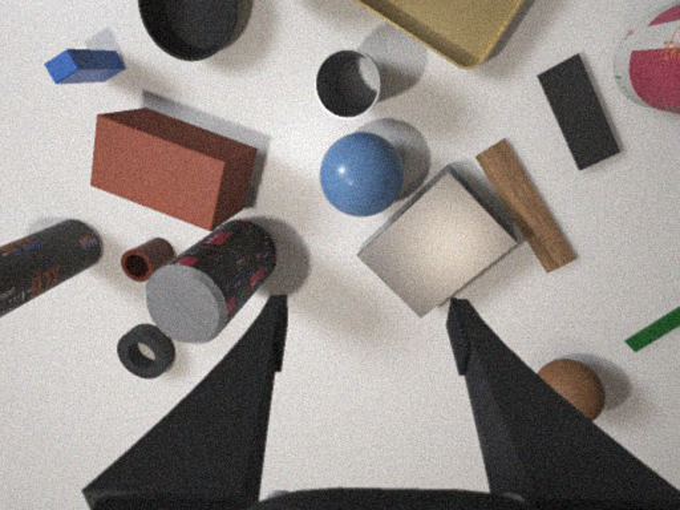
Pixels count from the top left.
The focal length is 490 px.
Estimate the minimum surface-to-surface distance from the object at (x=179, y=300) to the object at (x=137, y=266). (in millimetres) 42
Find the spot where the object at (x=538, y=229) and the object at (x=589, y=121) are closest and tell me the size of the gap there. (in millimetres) 34
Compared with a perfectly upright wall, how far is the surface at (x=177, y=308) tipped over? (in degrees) 90
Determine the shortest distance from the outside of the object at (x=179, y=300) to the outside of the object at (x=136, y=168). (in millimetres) 8
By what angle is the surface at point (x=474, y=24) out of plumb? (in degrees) 90
